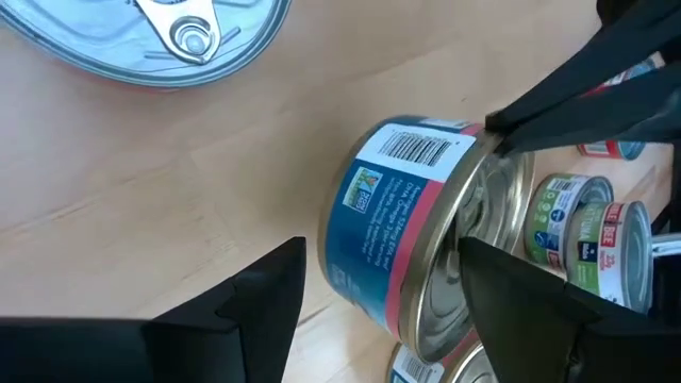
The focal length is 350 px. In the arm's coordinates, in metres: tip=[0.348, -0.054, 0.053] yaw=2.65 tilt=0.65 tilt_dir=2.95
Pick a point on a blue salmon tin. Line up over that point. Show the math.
Blue salmon tin: pixel (414, 230)
Going straight down, the gripper lands at: (375, 254)
Gap right in the image: about -0.002 m
Gap up in the image: about 0.012 m
Image right, in the arm's axes = (cos(yaw), sin(yaw)) = (cos(2.65), sin(2.65)) = (-0.882, 0.472)
Image up, in the arm's axes = (-sin(yaw), cos(yaw)) = (-0.472, -0.882)
Move = gap right * image right + gap up * image up = -0.002 * (-0.882, 0.472) + 0.012 * (-0.472, -0.882) = (-0.004, -0.012) m
New position = tip + move = (0.348, -0.054) + (-0.004, -0.012) = (0.344, -0.066) m
Length of the move = sqrt((-0.004)^2 + (-0.012)^2) = 0.013 m
Lined up before moving (within 0.02 m)? 0.013 < 0.02, so yes
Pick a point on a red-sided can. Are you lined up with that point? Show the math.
Red-sided can: pixel (160, 38)
Going straight down, the gripper lands at: (375, 254)
Gap right in the image: about -0.052 m
Gap up in the image: about 0.064 m
Image right, in the arm's axes = (cos(yaw), sin(yaw)) = (cos(2.65), sin(2.65)) = (-0.882, 0.472)
Image up, in the arm's axes = (-sin(yaw), cos(yaw)) = (-0.472, -0.882)
Move = gap right * image right + gap up * image up = -0.052 * (-0.882, 0.472) + 0.064 * (-0.472, -0.882) = (0.016, -0.081) m
New position = tip + move = (0.348, -0.054) + (0.016, -0.081) = (0.364, -0.135) m
Length of the move = sqrt(0.016^2 + (-0.081)^2) = 0.083 m
Lined up (within 0.02 m)? 0.083 >= 0.02, so no
